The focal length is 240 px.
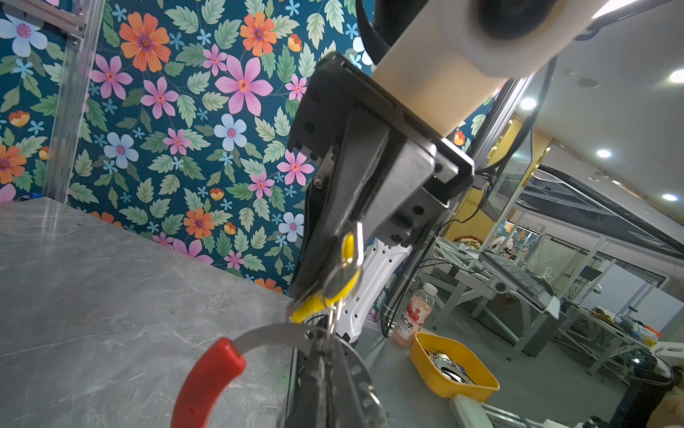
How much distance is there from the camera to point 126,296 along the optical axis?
473 mm

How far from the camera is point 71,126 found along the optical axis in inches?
23.99

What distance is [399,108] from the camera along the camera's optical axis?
0.122 m

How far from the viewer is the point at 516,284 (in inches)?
20.28

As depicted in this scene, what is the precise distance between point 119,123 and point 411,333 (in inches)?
38.77

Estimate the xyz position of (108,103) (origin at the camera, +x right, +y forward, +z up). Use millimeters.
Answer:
(-565, 615, 274)

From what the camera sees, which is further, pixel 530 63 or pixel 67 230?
pixel 67 230

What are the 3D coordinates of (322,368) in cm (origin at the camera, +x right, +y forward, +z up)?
(-0.2, 7.6, -4.5)

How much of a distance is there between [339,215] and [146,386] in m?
0.449

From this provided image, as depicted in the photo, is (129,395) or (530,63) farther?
(129,395)

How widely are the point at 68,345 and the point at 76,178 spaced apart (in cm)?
50.7

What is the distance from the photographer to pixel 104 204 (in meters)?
0.679

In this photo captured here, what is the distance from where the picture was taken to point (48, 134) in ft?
1.937

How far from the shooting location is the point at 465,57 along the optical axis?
0.087m

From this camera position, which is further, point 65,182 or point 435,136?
point 65,182

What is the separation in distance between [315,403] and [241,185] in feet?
2.243

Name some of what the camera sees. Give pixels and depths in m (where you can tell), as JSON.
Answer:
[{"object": "yellow-tagged key", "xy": [346, 282], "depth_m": 0.089}, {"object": "keyring", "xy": [259, 335]}]

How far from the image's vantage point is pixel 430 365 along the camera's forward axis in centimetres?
62.6
